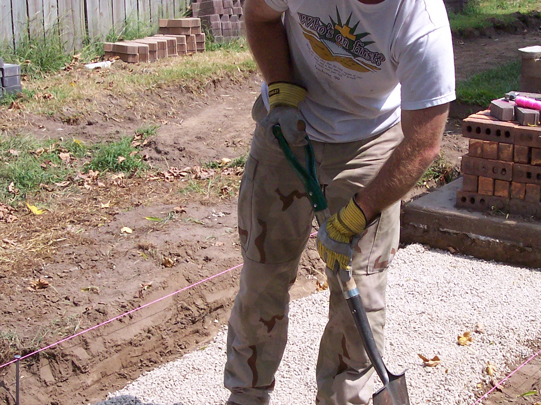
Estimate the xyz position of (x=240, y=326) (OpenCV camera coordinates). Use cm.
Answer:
(-12, 49, 363)

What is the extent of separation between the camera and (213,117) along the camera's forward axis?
26.7 feet

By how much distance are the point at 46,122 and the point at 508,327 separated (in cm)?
427

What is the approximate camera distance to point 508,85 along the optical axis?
8.49 metres

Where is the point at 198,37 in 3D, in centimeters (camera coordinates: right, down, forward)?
(-79, -182, 1015)

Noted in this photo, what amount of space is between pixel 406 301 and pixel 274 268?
64.7 inches

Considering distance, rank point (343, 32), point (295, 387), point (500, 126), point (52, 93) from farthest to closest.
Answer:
point (52, 93)
point (500, 126)
point (295, 387)
point (343, 32)

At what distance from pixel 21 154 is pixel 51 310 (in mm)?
2194

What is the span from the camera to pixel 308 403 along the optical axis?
161 inches

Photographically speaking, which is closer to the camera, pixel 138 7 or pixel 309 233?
pixel 309 233

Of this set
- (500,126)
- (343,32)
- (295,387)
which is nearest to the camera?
(343,32)

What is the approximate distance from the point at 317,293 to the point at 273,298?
1732 millimetres

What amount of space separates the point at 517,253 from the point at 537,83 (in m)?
1.31

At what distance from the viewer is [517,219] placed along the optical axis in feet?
17.9

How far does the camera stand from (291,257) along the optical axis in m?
3.56

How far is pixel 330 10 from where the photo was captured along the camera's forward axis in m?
3.14

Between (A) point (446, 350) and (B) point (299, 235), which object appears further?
(A) point (446, 350)

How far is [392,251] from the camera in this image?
11.3 feet

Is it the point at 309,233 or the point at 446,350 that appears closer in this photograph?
the point at 309,233

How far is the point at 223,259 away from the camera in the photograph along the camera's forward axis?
5.27 metres

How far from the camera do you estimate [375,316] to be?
136 inches

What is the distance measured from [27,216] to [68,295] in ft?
3.76

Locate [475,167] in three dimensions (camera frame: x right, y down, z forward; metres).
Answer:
(1.25, -0.22, 5.54)
